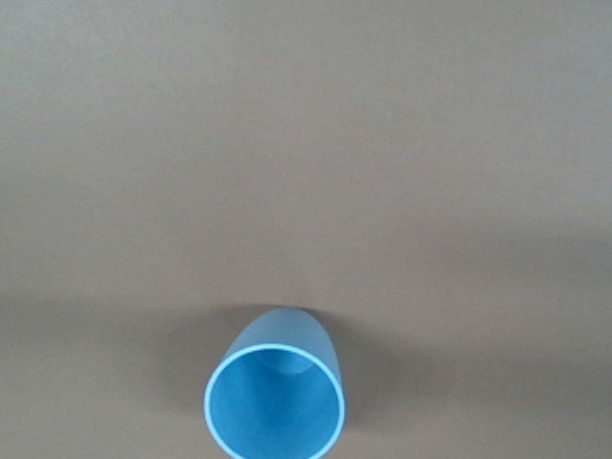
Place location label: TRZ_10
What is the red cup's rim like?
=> The cup is blue, not red, and its rim is round and a lighter blue.
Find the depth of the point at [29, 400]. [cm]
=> 48.0
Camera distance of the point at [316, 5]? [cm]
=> 41.5
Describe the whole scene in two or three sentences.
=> A single blue cup stands on a plain grey-brown surface, seen from above with its open top facing the camera. The cup looks empty, and soft shadows spread out on either side of it. Nothing else is on the surface in view.
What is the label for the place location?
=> The place location label is TRZ_10.
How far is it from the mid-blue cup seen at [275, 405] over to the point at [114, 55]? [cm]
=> 24.9
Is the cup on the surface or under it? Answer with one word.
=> On
